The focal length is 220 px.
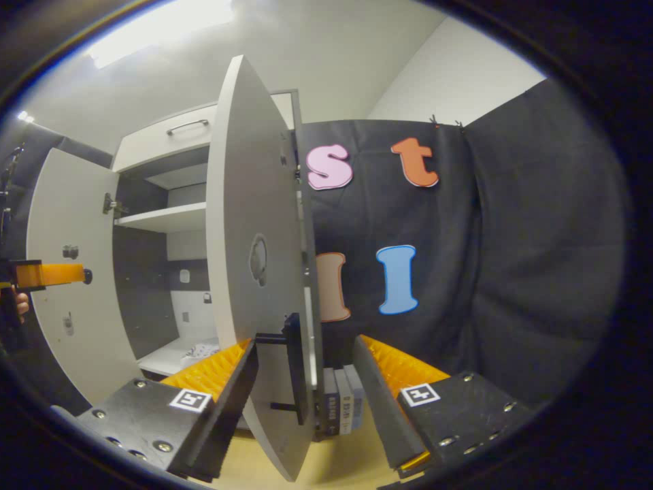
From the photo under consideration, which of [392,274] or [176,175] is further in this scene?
[392,274]

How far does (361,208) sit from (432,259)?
1.191 feet

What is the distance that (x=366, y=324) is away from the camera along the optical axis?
805 millimetres

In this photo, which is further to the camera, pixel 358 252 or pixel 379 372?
pixel 358 252

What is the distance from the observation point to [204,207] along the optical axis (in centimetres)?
39.4

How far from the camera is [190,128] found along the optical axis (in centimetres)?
37.8

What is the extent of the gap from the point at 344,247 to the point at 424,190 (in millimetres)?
430

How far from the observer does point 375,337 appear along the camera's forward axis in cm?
79.8

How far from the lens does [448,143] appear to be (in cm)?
81.4

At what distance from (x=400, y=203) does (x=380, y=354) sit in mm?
795

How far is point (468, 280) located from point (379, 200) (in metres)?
0.534

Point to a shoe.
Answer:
(202,352)

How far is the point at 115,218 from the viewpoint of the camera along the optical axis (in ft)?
1.211

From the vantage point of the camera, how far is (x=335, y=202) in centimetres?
85.7

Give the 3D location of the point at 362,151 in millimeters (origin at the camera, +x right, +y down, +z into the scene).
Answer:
(169, -461, 867)

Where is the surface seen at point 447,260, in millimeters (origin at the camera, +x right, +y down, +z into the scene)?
(488, 66, 781)

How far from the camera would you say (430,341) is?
2.561ft
